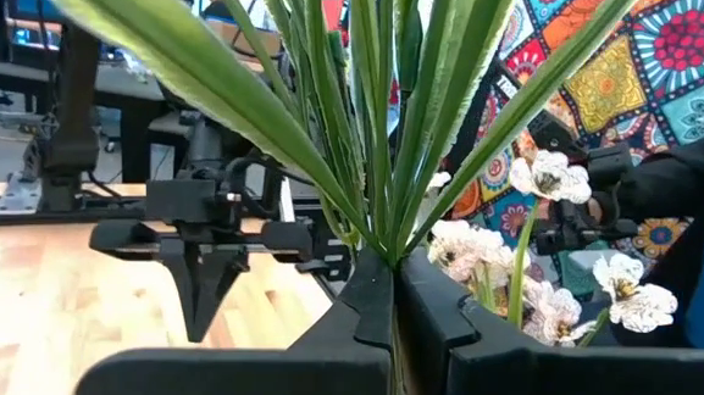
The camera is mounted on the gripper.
Say the depth of the point at [94, 270]. (in cm) Tell me briefly. Answer: The camera is 55.6 cm from the point at [94, 270].
Camera distance of the point at [495, 173]? (in cm) Tell me briefly. Answer: The depth is 225.2 cm.
What is the distance between the point at [315, 268] and the point at [179, 290], measured point to point? (in cm) Tell me briefly. Answer: 35.9 cm or so.
please estimate depth for the point at [93, 276]
(in cm) Tell me briefly. Answer: I'd say 54.4 cm.
Estimate the distance that separates the point at [121, 178] and the point at [495, 173]. (in cm) Tell me briefly. Answer: Close to 186.3 cm.
the camera and the point at [179, 290] less than 80 cm apart? Answer: yes
The point at [28, 11] and the point at [315, 268]: which is further from the camera? Tell me briefly. Answer: The point at [28, 11].
